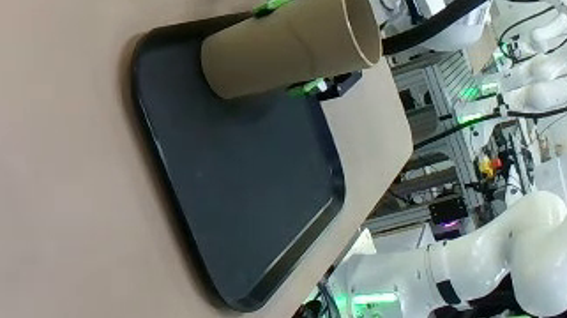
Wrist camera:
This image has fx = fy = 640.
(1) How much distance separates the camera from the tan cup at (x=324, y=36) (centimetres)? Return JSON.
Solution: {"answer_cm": 55.1}
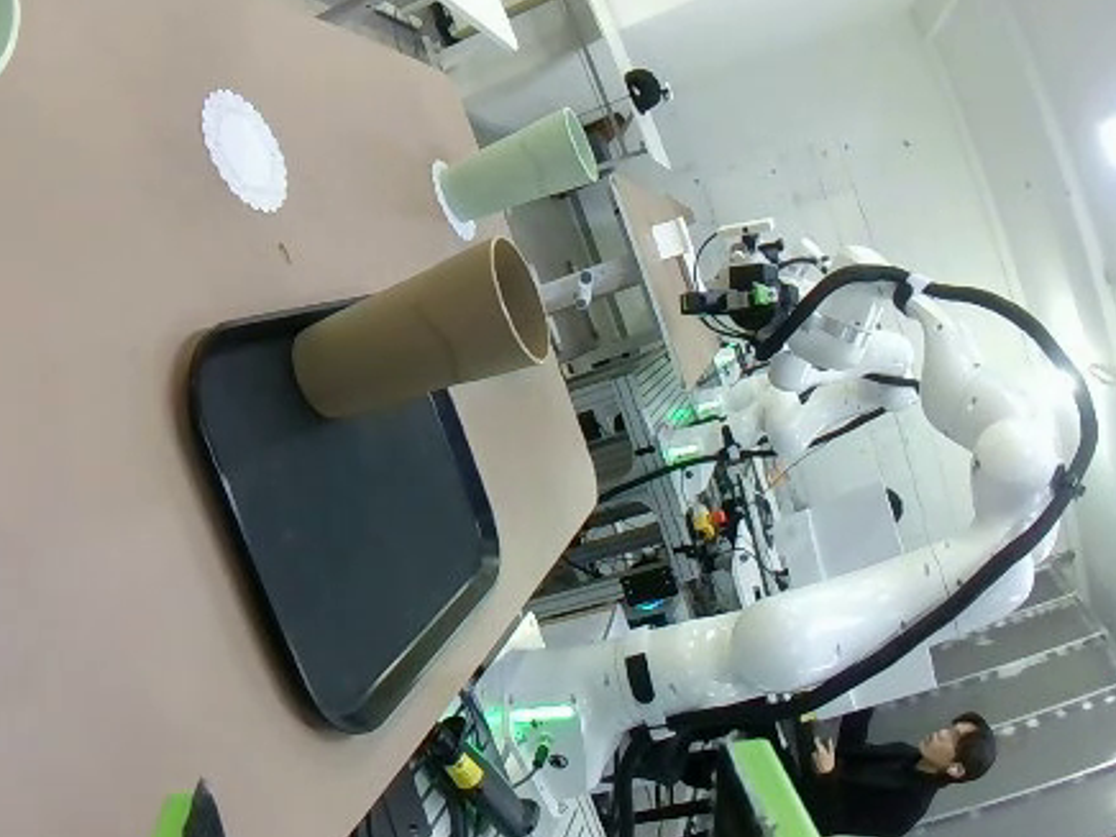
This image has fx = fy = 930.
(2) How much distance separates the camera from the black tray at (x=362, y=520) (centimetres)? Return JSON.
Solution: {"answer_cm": 64.0}
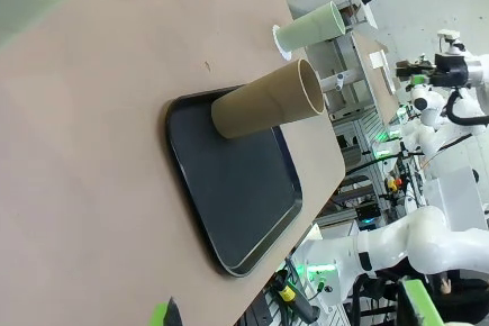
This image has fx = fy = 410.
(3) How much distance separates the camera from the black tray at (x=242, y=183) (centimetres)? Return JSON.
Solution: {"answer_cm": 64.1}
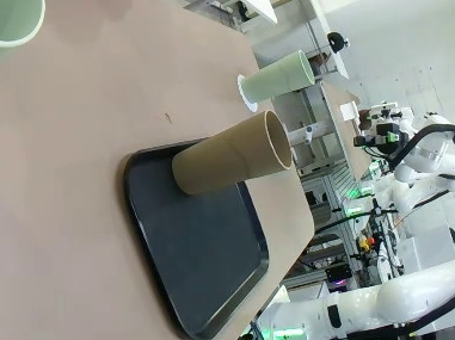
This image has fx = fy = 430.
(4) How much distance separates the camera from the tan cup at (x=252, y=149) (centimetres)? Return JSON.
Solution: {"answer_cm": 55.0}
